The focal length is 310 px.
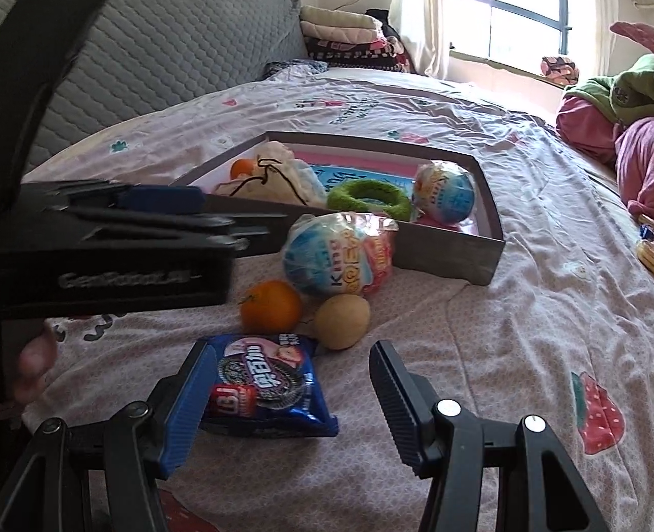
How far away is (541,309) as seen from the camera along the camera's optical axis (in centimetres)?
19.5

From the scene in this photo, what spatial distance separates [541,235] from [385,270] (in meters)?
0.22

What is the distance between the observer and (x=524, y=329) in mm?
178

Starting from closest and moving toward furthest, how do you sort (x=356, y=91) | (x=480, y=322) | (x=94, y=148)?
(x=480, y=322)
(x=94, y=148)
(x=356, y=91)

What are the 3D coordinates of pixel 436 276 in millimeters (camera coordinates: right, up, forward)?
(80, -8, 221)

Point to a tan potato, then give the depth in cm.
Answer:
(343, 321), 16.7 cm

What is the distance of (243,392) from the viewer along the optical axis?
12.1cm

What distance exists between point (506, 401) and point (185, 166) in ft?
1.48

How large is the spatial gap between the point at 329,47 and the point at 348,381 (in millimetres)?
2068

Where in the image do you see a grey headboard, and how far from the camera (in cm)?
(171, 43), 74.2 cm

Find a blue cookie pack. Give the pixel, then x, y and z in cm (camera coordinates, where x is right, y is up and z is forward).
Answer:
(265, 384), at (-2.6, -5.2, 12.9)

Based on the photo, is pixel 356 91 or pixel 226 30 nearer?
pixel 356 91

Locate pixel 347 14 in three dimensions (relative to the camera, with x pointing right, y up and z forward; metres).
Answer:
(0.178, 1.576, 1.492)

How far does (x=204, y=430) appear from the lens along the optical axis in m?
0.12

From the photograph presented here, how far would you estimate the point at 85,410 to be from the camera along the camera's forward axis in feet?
0.42

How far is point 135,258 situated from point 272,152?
8.78 inches

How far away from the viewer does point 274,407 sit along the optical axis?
0.12 m

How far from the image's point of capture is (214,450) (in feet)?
0.40

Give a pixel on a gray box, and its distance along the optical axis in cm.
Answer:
(451,251), 21.0 cm

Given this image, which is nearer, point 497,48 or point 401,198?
point 401,198

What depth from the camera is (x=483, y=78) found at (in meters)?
2.18
